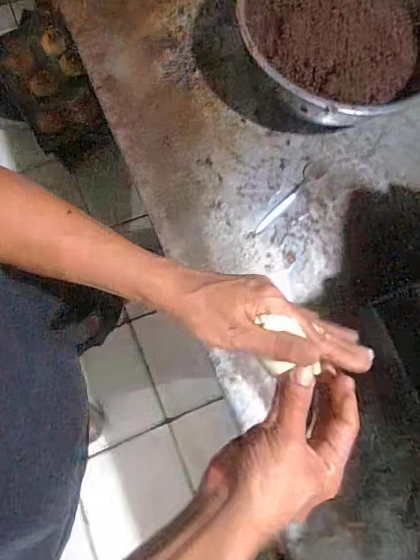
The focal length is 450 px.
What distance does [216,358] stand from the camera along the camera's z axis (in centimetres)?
69.5

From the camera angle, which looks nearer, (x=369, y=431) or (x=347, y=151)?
(x=369, y=431)

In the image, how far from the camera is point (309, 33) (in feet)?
2.404

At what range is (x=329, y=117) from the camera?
2.401 feet

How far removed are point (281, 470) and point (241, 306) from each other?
11.9cm

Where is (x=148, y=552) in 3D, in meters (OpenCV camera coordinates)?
(-0.052, 0.193, 0.371)

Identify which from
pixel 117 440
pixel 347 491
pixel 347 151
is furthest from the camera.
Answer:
pixel 117 440

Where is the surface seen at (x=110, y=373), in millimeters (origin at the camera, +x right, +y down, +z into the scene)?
(-314, 258, 1373)

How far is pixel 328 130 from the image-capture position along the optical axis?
767 mm

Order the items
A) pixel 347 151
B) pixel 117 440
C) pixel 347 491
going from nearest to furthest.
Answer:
pixel 347 491, pixel 347 151, pixel 117 440

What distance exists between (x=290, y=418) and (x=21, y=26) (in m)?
1.453

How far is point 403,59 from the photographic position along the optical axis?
0.725 meters

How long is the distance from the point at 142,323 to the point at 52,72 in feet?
2.837

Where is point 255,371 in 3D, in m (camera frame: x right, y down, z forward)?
(0.053, 0.116, 0.682)

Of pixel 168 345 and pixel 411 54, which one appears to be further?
pixel 168 345

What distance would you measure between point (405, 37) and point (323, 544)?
75.1 cm

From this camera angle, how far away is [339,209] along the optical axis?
29.69 inches

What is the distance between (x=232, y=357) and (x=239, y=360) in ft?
0.036

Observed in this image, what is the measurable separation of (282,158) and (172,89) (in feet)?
0.748

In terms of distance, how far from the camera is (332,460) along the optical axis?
15.78 inches

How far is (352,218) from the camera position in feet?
2.471

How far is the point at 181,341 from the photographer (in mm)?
1386

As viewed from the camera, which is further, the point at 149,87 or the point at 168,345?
the point at 168,345
